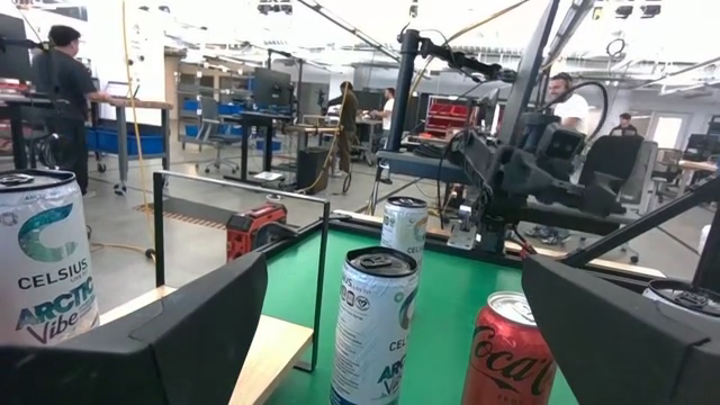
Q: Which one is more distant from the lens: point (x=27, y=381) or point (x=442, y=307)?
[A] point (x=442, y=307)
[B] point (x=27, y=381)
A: [A]
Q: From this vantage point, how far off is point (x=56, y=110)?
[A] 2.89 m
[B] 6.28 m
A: [A]
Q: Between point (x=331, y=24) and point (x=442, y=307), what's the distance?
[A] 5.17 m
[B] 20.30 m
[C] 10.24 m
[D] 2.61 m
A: [A]
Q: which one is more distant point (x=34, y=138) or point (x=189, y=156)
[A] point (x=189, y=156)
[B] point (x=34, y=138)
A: [A]
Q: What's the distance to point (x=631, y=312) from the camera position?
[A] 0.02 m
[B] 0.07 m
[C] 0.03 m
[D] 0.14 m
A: [B]
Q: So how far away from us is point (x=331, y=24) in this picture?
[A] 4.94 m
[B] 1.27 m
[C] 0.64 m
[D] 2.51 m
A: [A]
